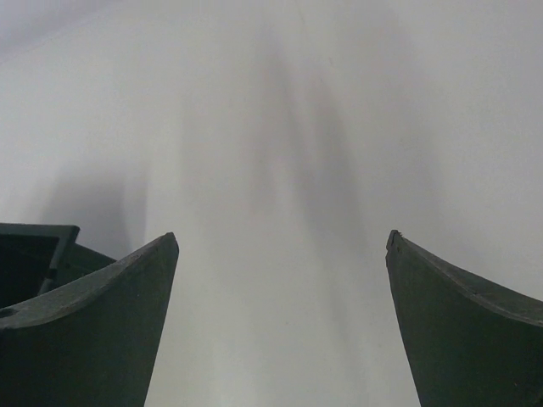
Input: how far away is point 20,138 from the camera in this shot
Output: 45.3 cm, roughly.
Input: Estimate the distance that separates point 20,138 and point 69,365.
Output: The distance is about 47.3 cm.
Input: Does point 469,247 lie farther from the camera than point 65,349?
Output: yes
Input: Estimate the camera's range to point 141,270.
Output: I'd estimate 11.3 cm.
